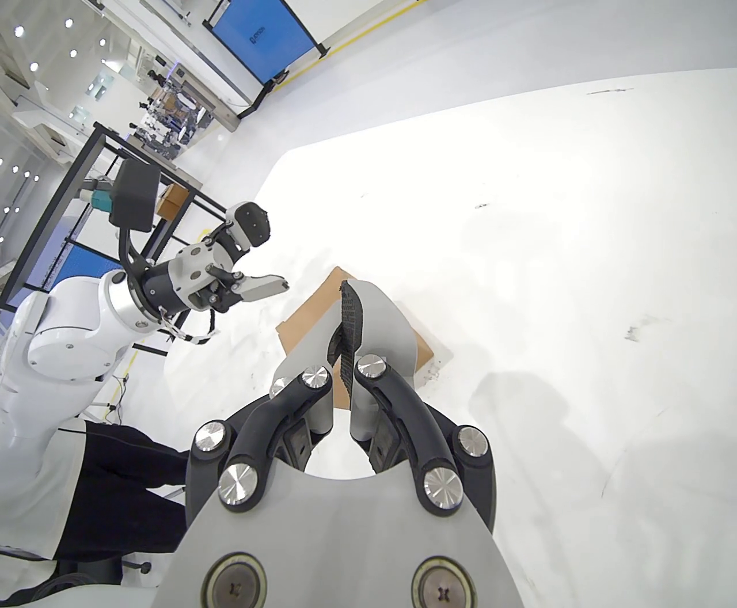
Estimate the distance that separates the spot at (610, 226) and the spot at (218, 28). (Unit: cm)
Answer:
438.8 cm
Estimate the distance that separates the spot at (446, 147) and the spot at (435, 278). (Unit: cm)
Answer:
18.1 cm
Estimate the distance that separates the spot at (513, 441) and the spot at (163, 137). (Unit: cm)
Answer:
527.1 cm
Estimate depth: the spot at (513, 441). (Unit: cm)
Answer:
17.5 cm
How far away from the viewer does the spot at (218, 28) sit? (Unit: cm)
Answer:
293.3 cm
